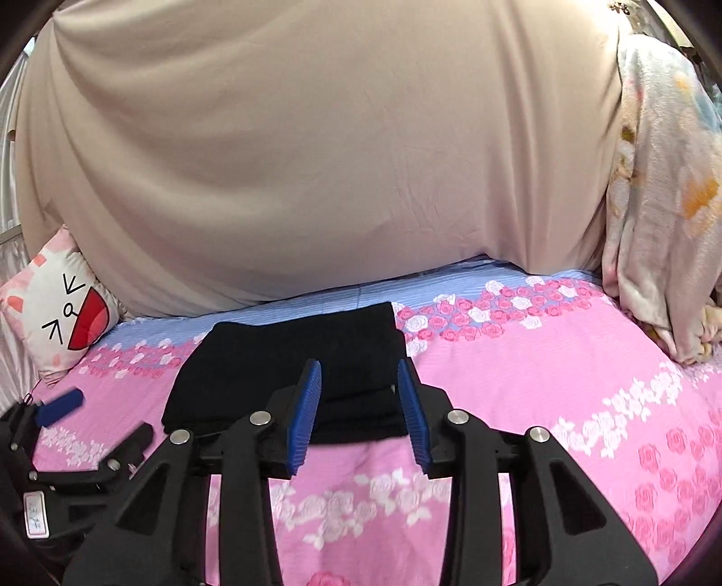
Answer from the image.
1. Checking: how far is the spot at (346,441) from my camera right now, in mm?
248 mm
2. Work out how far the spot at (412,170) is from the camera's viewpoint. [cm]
38.0 cm
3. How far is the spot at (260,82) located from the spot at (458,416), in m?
0.422 m
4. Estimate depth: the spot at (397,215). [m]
0.425 m
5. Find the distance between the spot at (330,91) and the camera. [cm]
30.0 cm
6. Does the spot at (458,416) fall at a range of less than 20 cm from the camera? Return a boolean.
true
